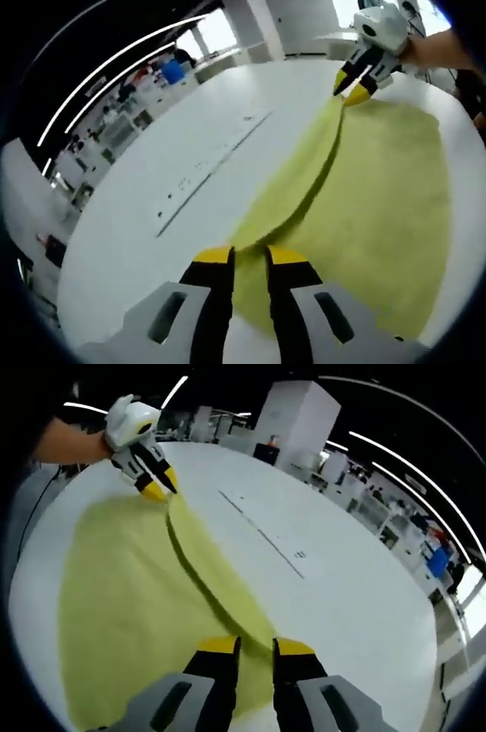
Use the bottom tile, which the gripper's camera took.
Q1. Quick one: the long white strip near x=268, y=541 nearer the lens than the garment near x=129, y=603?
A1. No

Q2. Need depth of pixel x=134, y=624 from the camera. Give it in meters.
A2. Looks like 0.105 m.

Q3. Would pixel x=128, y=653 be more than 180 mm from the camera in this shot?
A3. No

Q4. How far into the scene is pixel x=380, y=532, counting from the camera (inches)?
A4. The camera is 55.2 in from pixel x=380, y=532.

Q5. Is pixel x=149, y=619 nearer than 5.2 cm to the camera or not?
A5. No

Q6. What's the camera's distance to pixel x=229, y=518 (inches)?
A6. 10.8 in, roughly.

